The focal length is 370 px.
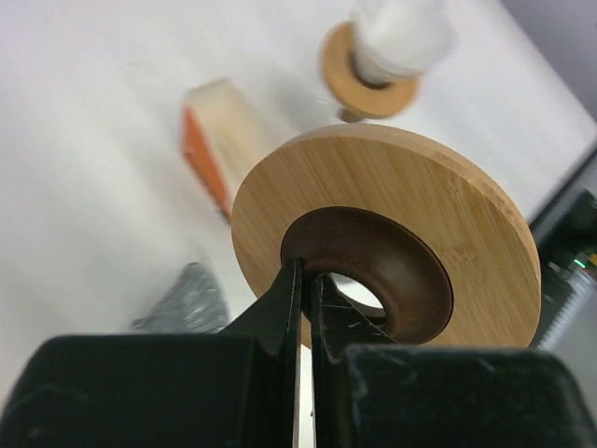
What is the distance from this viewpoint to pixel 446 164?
0.10m

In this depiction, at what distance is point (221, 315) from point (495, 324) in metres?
0.36

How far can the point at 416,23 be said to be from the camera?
36.7cm

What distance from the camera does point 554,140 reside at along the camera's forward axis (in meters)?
0.68

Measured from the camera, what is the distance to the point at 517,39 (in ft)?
2.34

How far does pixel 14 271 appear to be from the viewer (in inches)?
15.17

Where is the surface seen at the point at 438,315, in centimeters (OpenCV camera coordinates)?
(4.6, 3.1, 12.4)

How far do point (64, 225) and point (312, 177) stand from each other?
0.40 meters

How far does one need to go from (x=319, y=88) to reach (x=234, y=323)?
521 millimetres

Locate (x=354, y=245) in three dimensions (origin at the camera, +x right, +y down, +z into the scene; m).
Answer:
(0.017, 0.007, 0.124)

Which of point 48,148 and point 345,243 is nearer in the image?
point 345,243

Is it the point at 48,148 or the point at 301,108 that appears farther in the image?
the point at 301,108

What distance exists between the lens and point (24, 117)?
42.1 cm

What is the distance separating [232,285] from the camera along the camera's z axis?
0.45 m

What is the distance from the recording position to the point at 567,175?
2.211 feet

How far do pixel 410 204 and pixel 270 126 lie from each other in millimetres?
430

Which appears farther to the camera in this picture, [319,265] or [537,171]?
[537,171]
